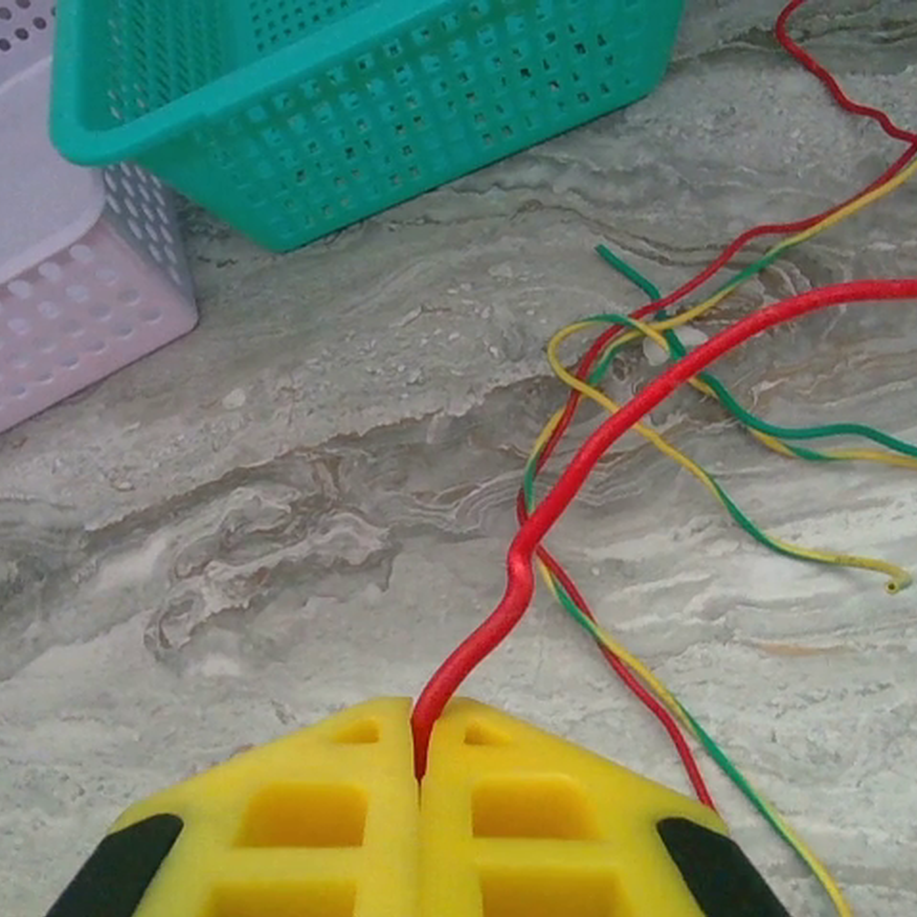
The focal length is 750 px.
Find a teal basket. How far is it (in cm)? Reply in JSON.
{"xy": [297, 115], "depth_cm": 26.6}
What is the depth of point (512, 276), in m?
0.305
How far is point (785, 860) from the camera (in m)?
0.193
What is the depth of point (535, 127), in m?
0.313
